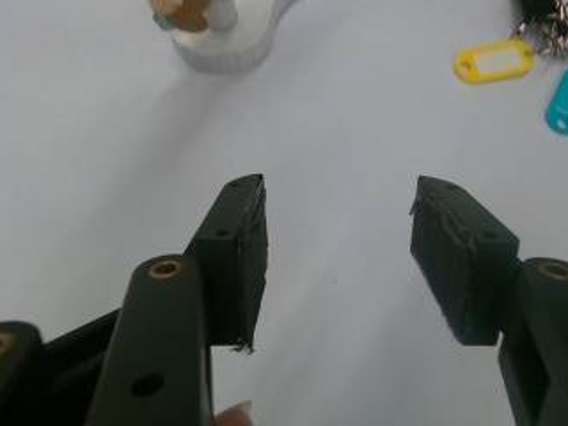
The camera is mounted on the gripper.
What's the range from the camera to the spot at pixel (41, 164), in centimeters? 21.0 centimeters.
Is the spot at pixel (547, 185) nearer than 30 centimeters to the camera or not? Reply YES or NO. YES.
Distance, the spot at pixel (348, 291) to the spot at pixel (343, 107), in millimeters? 102 millimeters.
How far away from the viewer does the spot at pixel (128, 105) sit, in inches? 8.6 inches.
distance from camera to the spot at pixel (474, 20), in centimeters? 22.8 centimeters.
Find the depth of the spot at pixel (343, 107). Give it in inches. 8.4 inches.
